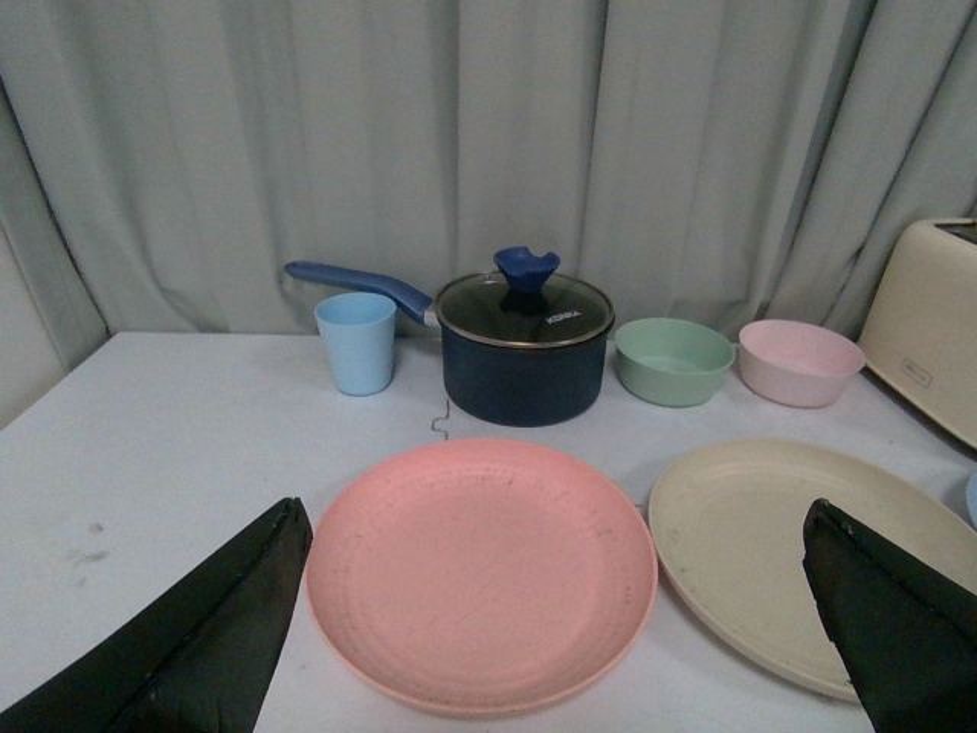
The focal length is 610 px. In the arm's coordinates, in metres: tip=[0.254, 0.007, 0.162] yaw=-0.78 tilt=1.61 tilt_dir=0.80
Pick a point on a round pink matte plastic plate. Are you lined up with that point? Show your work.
Round pink matte plastic plate: pixel (483, 571)
Where the gripper would land if lowered straight down: below the picture
Gap right in the picture ~ -0.004 m
Gap up in the picture ~ 0.230 m
Picture right, in the arm's axes = (cos(yaw), sin(yaw)) = (cos(-0.78), sin(-0.78)) = (0.711, -0.703)
Picture up, in the arm's axes = (-sin(yaw), cos(yaw)) = (0.703, 0.711)
Move = gap right * picture right + gap up * picture up = -0.004 * (0.711, -0.703) + 0.230 * (0.703, 0.711) = (0.159, 0.166) m
New position = tip + move = (0.254, 0.007) + (0.159, 0.166) = (0.413, 0.173) m
Distance to move = sqrt(0.159**2 + 0.166**2) = 0.230 m
Lined up (within 0.02 m)? 0.230 >= 0.02, so no
